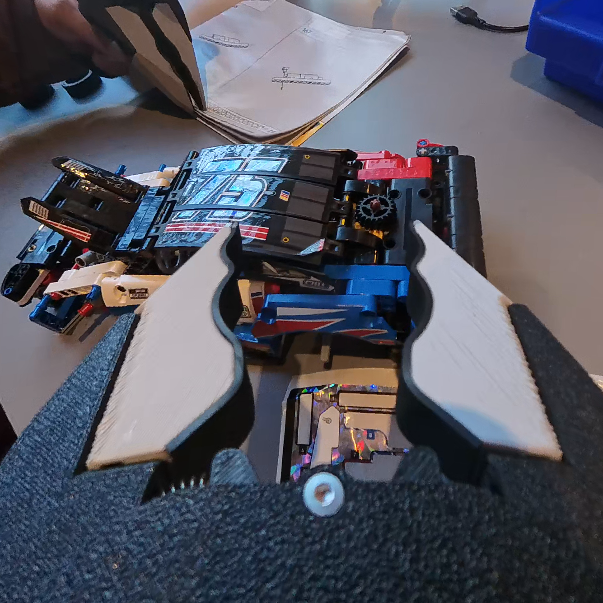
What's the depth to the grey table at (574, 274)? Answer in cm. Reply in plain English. It's 18.8 cm away.
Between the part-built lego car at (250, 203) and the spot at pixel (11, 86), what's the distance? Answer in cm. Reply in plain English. roughly 38.7 cm
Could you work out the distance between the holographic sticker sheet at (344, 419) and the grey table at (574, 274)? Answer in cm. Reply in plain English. About 14.8 cm, straight-line.
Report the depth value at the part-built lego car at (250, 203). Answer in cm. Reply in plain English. Estimated at 17.8 cm.
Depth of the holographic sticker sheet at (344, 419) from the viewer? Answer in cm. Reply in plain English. I'd estimate 19.0 cm.
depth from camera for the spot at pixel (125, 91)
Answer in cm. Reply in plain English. About 42.3 cm.
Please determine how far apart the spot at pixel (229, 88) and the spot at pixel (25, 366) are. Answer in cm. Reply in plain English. Roughly 30.0 cm in a straight line.
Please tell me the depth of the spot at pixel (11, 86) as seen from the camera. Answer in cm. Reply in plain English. 38.1 cm from the camera.
